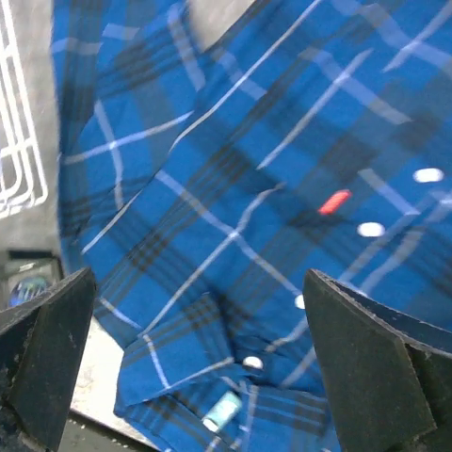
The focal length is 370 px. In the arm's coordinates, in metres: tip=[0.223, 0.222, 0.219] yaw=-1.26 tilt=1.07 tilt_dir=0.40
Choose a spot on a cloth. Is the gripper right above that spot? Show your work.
Cloth: pixel (330, 140)
Going straight down, the gripper lands at: (234, 290)
Error right in the image ~ 0.092 m
Error up in the image ~ 0.132 m
Image right, in the arm's axes = (cos(yaw), sin(yaw)) = (cos(-1.26), sin(-1.26)) = (0.306, -0.952)
Image up, in the arm's axes = (-sin(yaw), cos(yaw)) = (0.952, 0.306)
Move = error right * image right + error up * image up = 0.092 * (0.306, -0.952) + 0.132 * (0.952, 0.306) = (0.154, -0.047) m
New position = tip + move = (0.223, 0.222) + (0.154, -0.047) = (0.377, 0.175) m
Distance to move = sqrt(0.154**2 + (-0.047)**2) = 0.161 m
Lined up (within 0.02 m)? 0.161 >= 0.02, so no
